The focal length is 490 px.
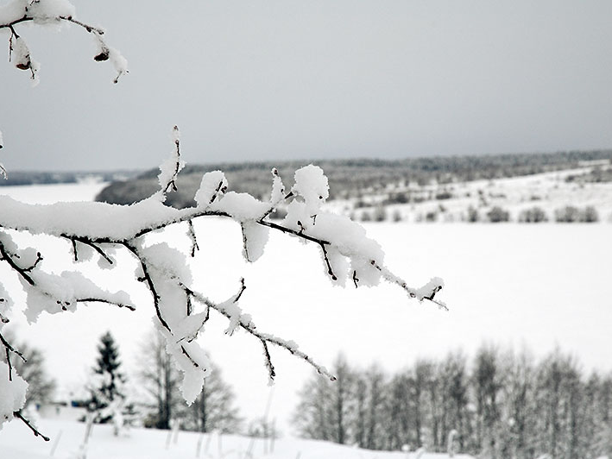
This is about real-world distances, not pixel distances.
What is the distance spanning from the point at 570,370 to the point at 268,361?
3867 centimetres

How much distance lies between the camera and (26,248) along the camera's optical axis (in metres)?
1.25

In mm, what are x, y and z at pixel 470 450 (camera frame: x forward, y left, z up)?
(35342, -11939, -16026)

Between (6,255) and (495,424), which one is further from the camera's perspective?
(495,424)

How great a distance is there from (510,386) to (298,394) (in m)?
15.5

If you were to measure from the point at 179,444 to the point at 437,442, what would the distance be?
37.8m

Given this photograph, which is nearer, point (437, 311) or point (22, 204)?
point (22, 204)

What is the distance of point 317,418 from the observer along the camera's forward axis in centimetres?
3709

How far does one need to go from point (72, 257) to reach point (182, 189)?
70752 millimetres

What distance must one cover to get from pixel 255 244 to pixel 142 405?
1495 inches

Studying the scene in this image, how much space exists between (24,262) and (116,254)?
0.21 m

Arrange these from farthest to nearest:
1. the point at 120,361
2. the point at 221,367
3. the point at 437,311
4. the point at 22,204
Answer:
the point at 437,311 > the point at 221,367 > the point at 120,361 > the point at 22,204

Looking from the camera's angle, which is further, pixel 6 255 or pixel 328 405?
pixel 328 405

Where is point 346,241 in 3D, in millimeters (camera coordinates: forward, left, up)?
(1116, -93, -27)

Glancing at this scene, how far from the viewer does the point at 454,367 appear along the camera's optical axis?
3675 centimetres

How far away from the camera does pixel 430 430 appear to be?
38172 millimetres

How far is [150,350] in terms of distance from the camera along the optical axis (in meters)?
37.2

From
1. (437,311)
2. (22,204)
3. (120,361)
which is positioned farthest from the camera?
(437,311)

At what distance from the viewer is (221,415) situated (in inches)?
1343

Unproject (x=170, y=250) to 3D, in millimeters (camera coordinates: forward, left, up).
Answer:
(1184, 327, -51)

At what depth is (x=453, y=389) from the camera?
37316 millimetres

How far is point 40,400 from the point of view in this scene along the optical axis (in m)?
36.0

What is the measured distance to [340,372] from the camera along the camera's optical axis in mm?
35762
